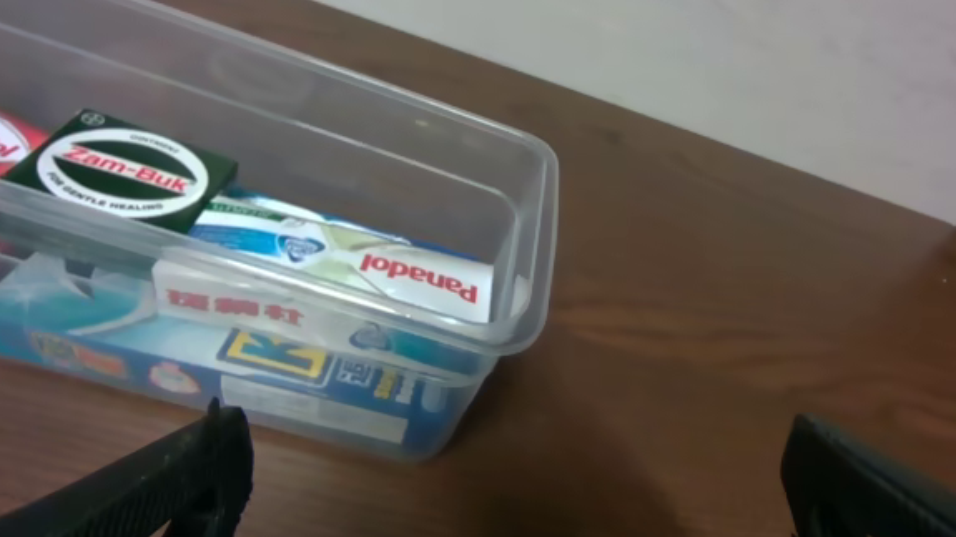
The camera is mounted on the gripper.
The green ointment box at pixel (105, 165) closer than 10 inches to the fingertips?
yes

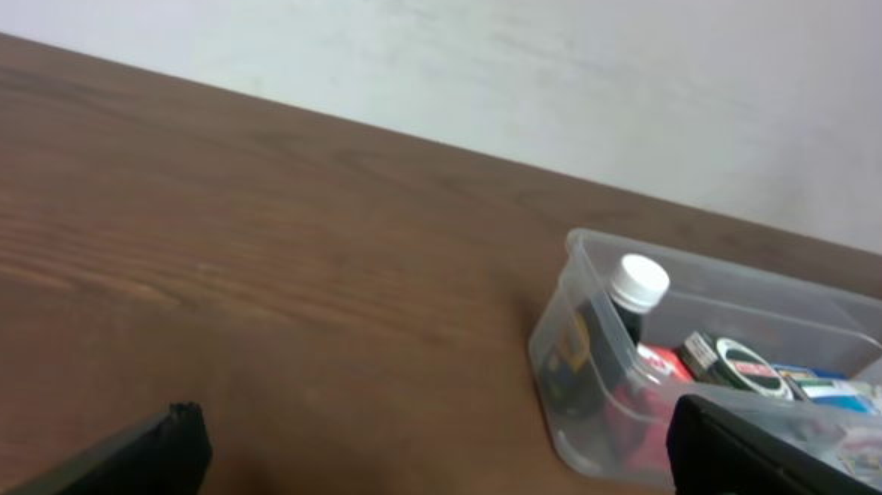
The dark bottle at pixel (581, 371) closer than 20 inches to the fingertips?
yes

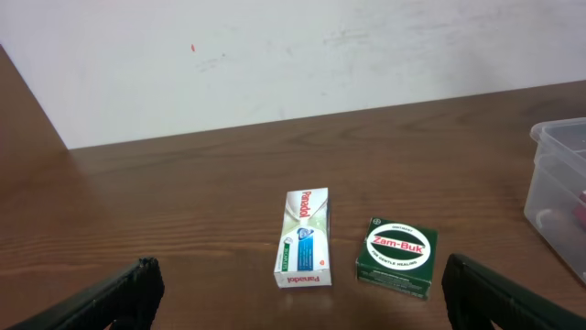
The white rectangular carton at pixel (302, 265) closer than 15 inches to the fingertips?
yes

